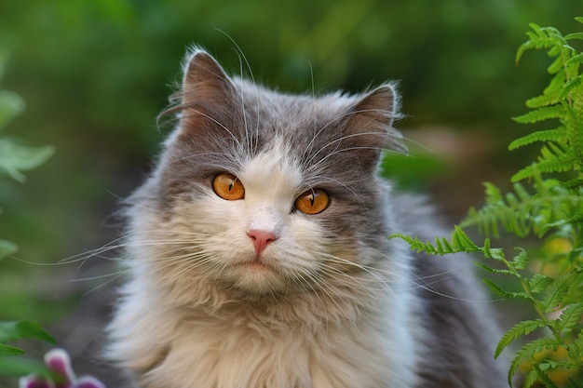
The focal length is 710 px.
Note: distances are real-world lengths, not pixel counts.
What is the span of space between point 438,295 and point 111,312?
146 cm

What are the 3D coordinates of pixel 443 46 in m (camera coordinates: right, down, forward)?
(1.23, -1.19, 5.75)

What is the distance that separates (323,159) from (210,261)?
487 mm

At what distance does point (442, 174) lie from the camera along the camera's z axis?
4902mm

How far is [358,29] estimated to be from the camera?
5.44 meters

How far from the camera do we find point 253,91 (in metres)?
2.53

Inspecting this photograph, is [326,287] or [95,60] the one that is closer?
[326,287]

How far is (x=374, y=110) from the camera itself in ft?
7.82

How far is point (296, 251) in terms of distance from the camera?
2061 millimetres

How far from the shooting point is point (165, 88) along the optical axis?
5.25 metres

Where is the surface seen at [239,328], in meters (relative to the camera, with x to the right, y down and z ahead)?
(-0.16, 0.43, 2.27)

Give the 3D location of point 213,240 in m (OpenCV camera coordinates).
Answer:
(-0.23, 0.14, 2.09)

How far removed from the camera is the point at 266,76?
205 inches

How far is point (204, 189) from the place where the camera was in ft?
7.25

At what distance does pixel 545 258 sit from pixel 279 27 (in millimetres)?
3422

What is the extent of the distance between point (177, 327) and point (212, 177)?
1.72 feet

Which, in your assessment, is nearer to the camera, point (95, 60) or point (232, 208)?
point (232, 208)

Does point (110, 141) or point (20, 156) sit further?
point (110, 141)

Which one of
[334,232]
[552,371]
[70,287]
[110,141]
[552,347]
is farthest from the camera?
[110,141]

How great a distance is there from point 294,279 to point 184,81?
2.62ft

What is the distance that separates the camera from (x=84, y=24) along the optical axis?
5379 mm

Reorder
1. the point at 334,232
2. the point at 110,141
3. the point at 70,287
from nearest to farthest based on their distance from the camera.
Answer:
1. the point at 334,232
2. the point at 70,287
3. the point at 110,141

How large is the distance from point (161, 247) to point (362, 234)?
642 millimetres
